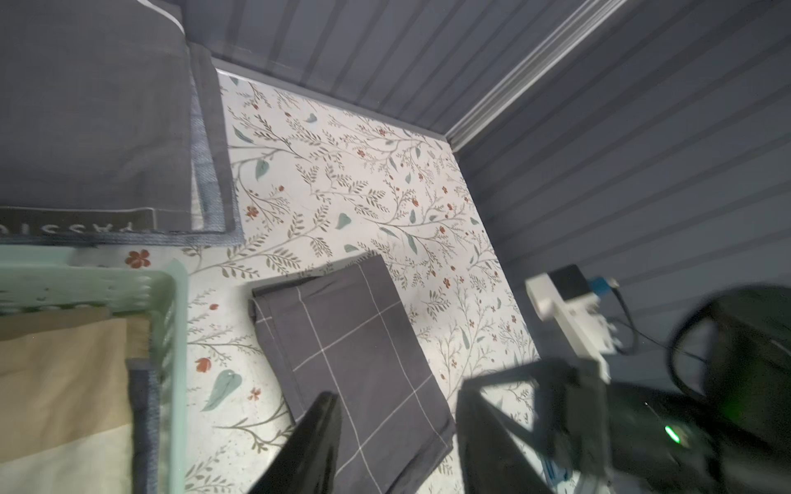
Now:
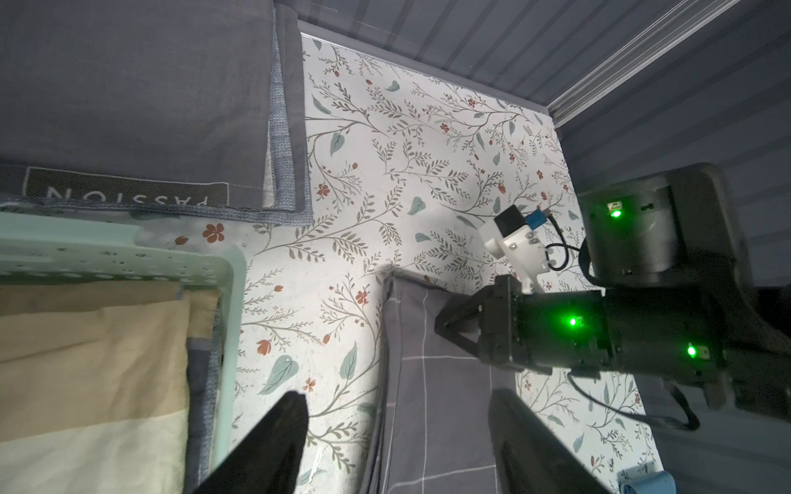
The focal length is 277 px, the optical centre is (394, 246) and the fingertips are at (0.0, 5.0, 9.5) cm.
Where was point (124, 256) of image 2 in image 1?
[49, 281]
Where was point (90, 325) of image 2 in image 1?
[12, 354]
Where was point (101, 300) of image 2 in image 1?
[23, 330]
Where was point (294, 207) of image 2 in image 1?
[224, 228]
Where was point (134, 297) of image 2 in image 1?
[57, 325]
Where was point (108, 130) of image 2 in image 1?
[6, 161]
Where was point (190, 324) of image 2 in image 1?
[128, 343]
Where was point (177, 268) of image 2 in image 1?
[108, 290]
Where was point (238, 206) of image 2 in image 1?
[165, 229]
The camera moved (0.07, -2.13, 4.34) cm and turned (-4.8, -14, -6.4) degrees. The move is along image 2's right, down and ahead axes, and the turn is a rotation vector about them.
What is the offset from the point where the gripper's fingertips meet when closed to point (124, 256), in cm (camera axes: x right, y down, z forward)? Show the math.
Same point in image 1: (49, 281)
Lens distortion: small
With the camera's turn undone = (49, 281) rotated by (4.8, 14, 6.4) degrees = (184, 226)
Parallax in x = 184 - 124 = 60 px
Pixels from centre = 184 - 394 = -210 px
Depth = (focal length · move right - pixels from centre · move ahead) / parallax = (277 · 0.07 - (-210) · 4.34) / 60 = (19.39 - (-911.4)) / 60 = 930.79 / 60 = 15.5 cm
Right of the camera = (x - centre x) · depth / focal length = (124 - 394) · 15.5 / 277 = -15.1 cm
Down from the camera = (y - centre y) · depth / focal length = (256 - 246) · 15.5 / 277 = 0.6 cm
From the fingertips = (right, down, depth) - fingertips = (-15.1, 0.6, 15.5) - (0.0, 5.0, 9.5) = (-15.1, -4.4, 6.0) cm
Would closing now pinch that exact spot? no
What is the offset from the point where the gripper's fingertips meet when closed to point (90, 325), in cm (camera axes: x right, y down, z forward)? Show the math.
Same point in image 1: (12, 354)
Lens distortion: small
With the camera's turn undone = (12, 354) rotated by (4.8, 14, 6.4) degrees = (160, 277)
Parallax in x = 160 - 90 = 70 px
Pixels from centre = 160 - 394 = -234 px
Depth = (focal length · move right - pixels from centre · move ahead) / parallax = (277 · 0.07 - (-234) · 4.34) / 70 = (19.39 - (-1015.56)) / 70 = 1034.95 / 70 = 14.8 cm
Right of the camera ≈ -16.3 cm
Down from the camera ≈ 4.0 cm
From the fingertips = (right, down, depth) - fingertips = (-16.3, 4.0, 14.8) - (0.0, 5.0, 9.5) = (-16.3, -1.0, 5.3) cm
Would closing now pinch that exact spot? no
